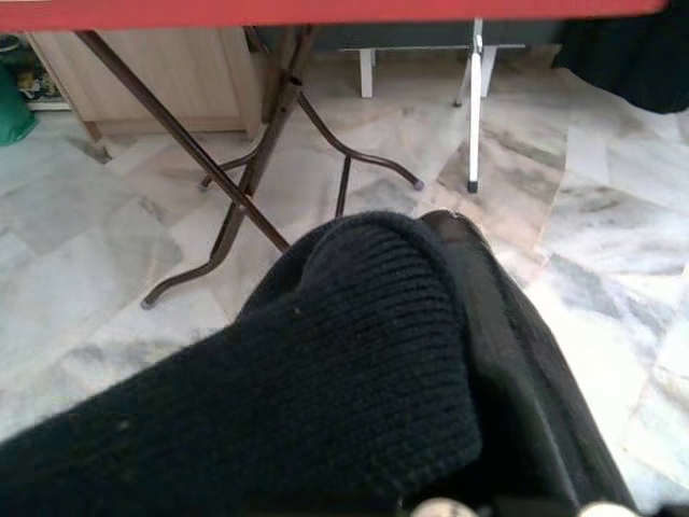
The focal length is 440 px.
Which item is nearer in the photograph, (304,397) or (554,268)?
(304,397)

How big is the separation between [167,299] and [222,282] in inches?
5.12

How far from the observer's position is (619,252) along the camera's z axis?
3.316 ft

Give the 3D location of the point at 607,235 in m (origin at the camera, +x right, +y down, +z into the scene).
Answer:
(0.641, -0.050, 1.047)

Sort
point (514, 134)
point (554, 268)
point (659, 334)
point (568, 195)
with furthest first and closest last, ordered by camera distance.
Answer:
point (514, 134)
point (568, 195)
point (554, 268)
point (659, 334)

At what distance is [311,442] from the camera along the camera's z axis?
74 mm

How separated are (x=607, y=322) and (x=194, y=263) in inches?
36.96

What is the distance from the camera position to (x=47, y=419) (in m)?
0.076

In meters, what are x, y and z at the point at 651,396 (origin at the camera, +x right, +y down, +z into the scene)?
(0.568, 0.258, 0.796)

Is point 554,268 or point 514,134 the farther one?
point 514,134

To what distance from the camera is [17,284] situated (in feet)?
3.688

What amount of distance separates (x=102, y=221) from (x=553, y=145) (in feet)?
4.317

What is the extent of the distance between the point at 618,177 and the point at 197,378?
137.1cm

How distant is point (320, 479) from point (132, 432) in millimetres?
32

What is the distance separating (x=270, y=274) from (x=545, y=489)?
2.97 inches

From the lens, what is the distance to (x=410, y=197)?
3.887 ft

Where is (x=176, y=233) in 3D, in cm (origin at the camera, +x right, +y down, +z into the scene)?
(-43.8, -6.0, 115.2)

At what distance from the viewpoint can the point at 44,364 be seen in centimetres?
96.4

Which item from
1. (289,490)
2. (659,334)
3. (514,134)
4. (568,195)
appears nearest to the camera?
(289,490)

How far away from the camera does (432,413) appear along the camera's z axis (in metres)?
0.077

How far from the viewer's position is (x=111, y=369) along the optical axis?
0.915 meters

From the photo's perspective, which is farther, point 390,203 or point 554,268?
point 390,203

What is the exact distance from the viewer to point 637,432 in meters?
0.759
